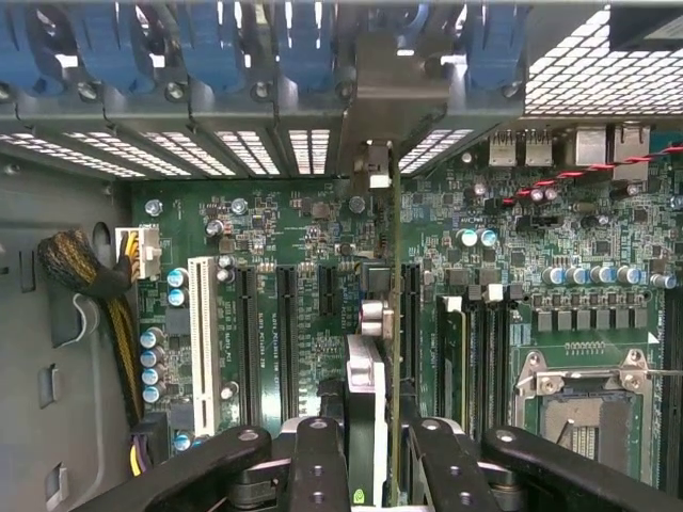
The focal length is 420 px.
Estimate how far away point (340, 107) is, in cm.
10.3
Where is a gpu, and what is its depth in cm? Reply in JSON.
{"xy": [368, 395], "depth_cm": 12.1}
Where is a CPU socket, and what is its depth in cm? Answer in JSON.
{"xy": [582, 395], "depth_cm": 22.0}
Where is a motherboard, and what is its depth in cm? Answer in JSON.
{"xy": [321, 214], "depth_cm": 21.0}
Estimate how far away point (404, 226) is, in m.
0.213
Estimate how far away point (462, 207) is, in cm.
21.4
